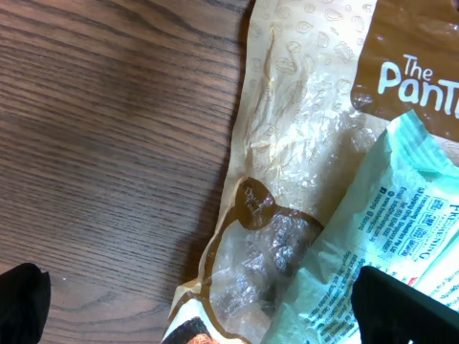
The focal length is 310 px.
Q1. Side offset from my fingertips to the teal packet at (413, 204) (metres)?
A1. 0.067 metres to the right.

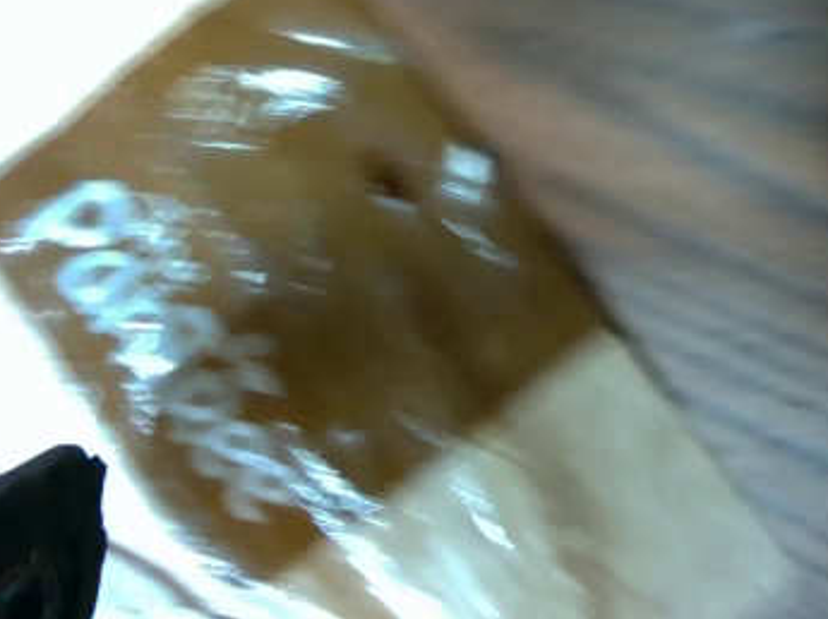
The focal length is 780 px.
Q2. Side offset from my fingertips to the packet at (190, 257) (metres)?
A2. 0.050 metres to the left.

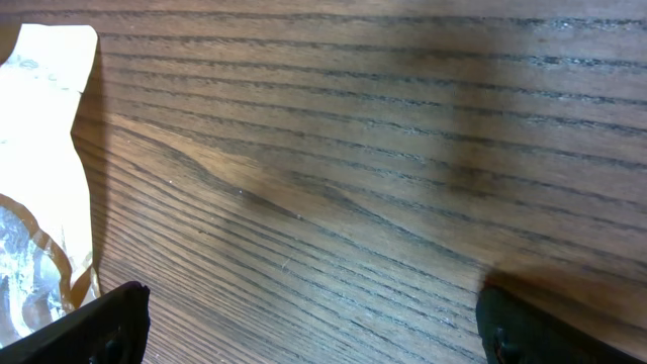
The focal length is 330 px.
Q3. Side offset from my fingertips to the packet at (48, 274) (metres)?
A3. 0.125 metres to the left.

